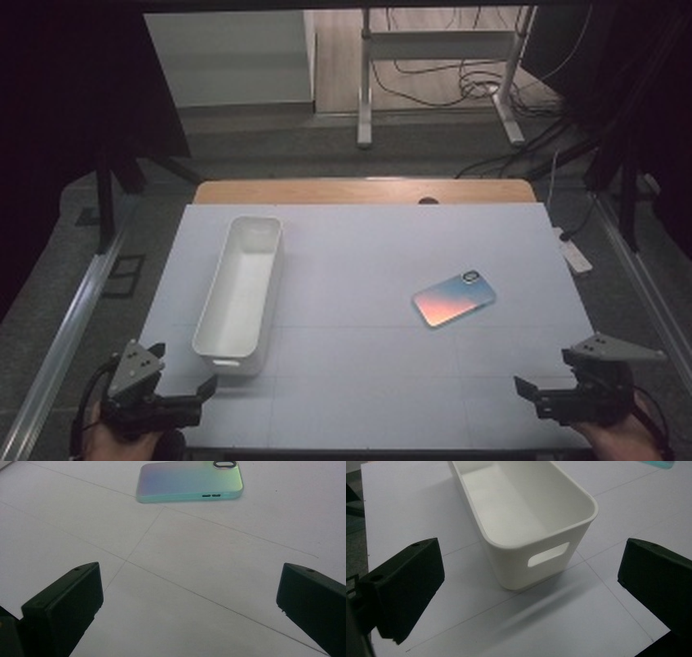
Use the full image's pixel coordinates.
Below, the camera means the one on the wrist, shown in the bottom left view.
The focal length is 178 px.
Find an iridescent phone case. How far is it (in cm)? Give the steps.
Location: (189, 481)
Endpoints: (138, 483), (242, 479)
Apparent size = √((242 - 138)² + (483 - 479)²) = 104 px
Real size ≈ 14.9 cm
Depth = focal length × real size / apparent size = 178 × 14.9 / 104 = 25.5 cm
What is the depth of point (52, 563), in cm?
21.8
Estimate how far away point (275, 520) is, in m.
0.213
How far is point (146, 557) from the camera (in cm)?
20.8
